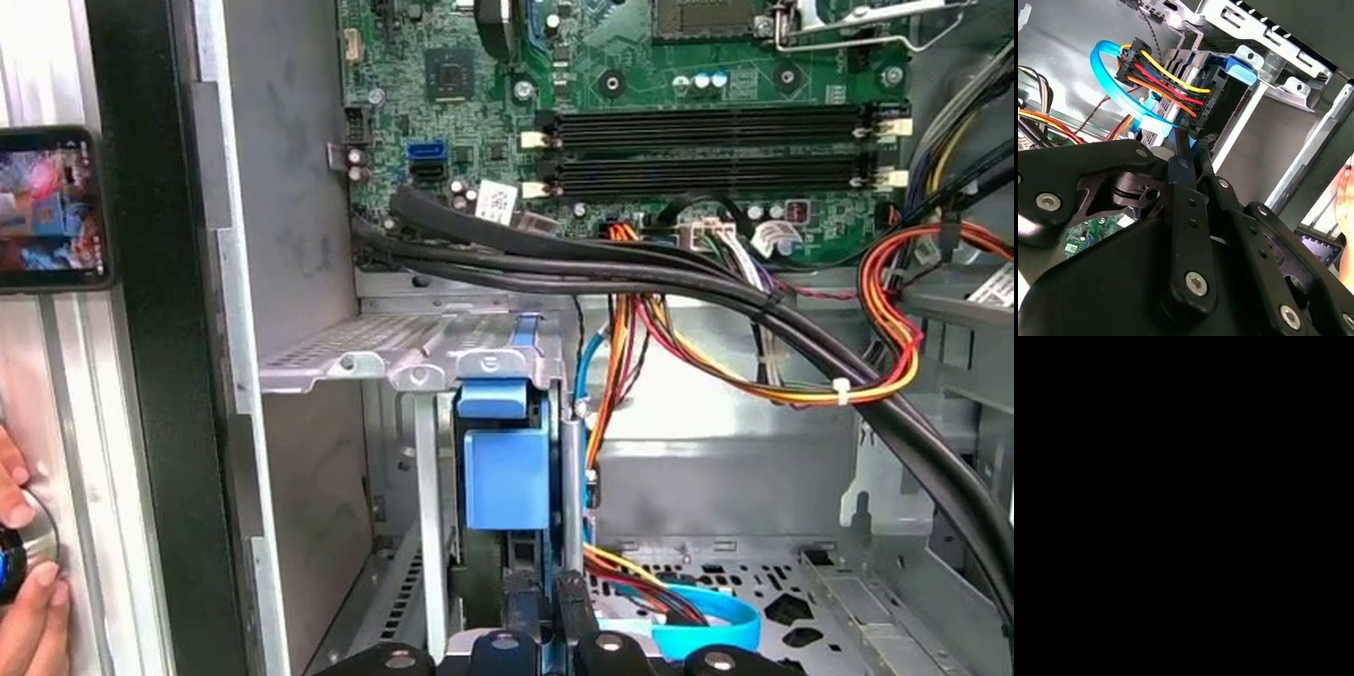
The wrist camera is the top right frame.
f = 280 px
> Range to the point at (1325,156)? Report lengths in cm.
16.8 cm
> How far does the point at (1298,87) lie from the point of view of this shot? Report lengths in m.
0.164 m
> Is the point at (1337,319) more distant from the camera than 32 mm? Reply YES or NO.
YES
